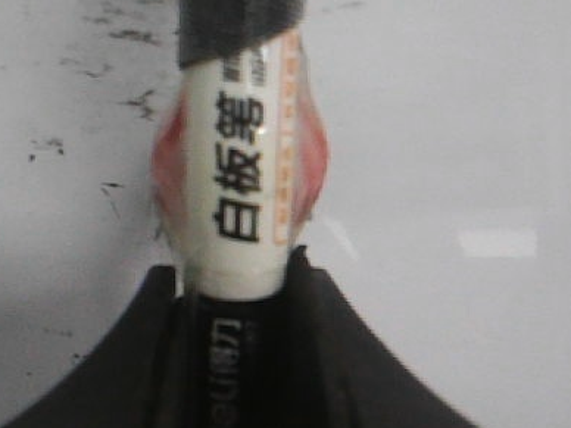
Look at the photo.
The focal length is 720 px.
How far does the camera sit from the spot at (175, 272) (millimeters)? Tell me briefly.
About 116 mm from the camera.
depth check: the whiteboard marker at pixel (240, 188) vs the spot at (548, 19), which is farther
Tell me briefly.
The spot at (548, 19) is more distant.
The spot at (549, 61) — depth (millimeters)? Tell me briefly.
Somewhere near 162 mm.
